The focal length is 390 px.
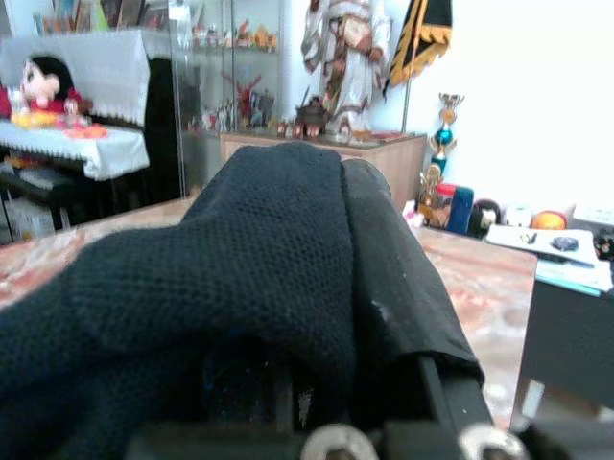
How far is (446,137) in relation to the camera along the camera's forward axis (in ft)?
4.67

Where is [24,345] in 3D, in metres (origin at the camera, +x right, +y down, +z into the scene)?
(-0.046, 0.020, 0.063)

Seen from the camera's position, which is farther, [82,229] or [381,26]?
[381,26]

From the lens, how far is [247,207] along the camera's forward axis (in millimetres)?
69

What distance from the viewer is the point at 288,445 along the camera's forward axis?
2.08 inches

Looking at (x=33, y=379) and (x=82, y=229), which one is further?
(x=82, y=229)

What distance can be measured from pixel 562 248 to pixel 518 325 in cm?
73.3

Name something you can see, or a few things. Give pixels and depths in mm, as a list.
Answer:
- black cloth (239, 259): 69 mm

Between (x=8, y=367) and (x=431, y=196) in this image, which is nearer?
(x=8, y=367)

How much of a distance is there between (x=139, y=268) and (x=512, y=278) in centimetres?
70.8

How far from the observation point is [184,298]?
6.5 centimetres

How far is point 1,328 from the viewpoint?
0.07 meters

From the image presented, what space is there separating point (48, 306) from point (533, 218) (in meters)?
1.46

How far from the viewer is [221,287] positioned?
66 mm

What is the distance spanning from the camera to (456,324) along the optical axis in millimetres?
79

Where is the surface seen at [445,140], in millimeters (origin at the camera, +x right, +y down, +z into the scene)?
(510, -311, 1428)

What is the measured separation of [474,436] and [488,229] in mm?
1340

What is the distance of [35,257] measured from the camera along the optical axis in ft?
2.06
